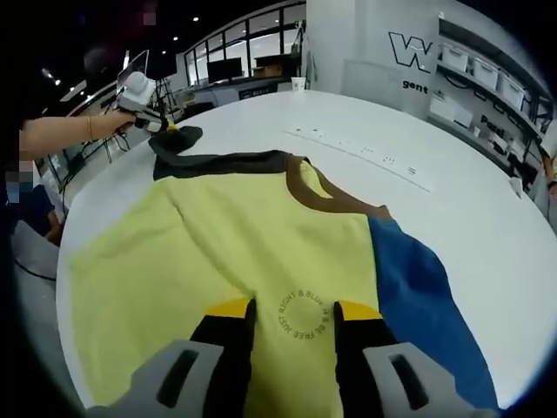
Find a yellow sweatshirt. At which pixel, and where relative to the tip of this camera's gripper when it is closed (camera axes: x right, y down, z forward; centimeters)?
[235,235], offset (-5.7, -3.8, 3.0)

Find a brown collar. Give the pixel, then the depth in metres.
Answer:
(309,185), 0.198 metres

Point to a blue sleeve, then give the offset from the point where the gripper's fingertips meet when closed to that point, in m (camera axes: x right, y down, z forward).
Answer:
[418,305], offset (0.094, 0.016, -0.021)

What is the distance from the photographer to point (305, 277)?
0.130 meters

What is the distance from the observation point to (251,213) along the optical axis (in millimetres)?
178

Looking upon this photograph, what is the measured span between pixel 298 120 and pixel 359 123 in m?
0.160

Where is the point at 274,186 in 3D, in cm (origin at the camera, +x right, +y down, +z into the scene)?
(-1.4, -3.4, 21.0)

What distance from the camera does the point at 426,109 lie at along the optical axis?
1.121 meters

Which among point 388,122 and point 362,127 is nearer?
point 362,127

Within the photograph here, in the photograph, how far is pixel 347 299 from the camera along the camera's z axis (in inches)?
4.62

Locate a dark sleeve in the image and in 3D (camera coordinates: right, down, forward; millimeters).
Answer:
(218, 162), at (-105, -82, 257)

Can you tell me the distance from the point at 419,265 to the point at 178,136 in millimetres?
473

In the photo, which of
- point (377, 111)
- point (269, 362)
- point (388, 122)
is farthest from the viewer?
point (377, 111)

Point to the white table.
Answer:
[470, 200]

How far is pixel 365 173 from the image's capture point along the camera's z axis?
9.29 inches

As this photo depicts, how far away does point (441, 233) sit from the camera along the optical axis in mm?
157

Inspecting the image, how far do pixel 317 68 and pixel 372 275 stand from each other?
261.4 centimetres

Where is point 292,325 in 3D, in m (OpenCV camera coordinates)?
(0.004, 0.073, 0.108)

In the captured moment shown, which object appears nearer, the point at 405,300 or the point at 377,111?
the point at 405,300

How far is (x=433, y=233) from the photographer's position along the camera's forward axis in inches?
6.27

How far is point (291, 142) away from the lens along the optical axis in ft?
1.015

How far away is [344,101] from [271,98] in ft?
0.989
